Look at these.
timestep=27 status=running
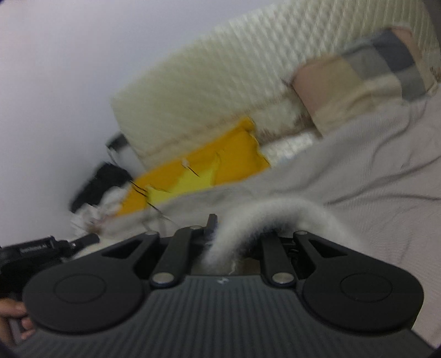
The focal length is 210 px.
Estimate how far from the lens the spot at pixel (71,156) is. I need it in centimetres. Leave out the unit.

103.4

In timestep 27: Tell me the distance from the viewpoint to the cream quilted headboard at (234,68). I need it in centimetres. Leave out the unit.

77.6

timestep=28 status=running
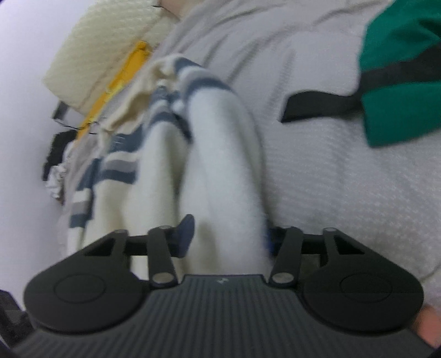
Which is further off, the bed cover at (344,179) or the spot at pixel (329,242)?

bed cover at (344,179)

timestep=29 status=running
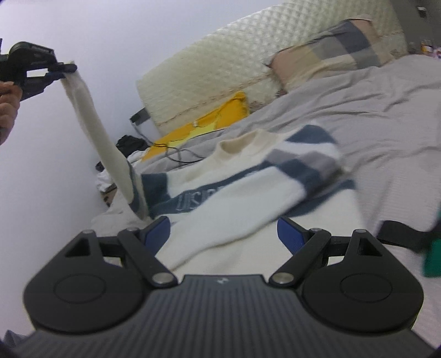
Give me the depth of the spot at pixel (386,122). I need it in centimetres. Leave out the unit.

38.1

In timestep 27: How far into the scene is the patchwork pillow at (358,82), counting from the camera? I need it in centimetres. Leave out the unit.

56.0

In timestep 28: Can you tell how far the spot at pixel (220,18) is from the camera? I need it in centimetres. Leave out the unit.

48.4

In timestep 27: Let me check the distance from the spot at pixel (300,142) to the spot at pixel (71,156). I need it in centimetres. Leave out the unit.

130.9

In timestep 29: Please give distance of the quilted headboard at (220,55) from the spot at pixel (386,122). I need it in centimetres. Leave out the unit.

93.2

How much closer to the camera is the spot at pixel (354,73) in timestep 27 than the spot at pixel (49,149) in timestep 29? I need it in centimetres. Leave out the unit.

36.6

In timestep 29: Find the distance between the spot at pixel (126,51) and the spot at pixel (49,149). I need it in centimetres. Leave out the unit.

82.5

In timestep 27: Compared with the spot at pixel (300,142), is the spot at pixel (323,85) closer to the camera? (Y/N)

Y.

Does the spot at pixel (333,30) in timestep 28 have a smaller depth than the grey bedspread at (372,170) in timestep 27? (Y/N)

Y.

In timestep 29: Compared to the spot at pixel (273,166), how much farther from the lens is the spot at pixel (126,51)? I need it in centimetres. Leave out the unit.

74.6

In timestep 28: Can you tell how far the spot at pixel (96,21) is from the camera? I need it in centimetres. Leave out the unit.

68.6

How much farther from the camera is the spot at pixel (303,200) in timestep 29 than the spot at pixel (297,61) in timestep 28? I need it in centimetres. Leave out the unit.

9.1

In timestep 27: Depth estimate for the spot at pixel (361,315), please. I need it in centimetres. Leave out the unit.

3.4

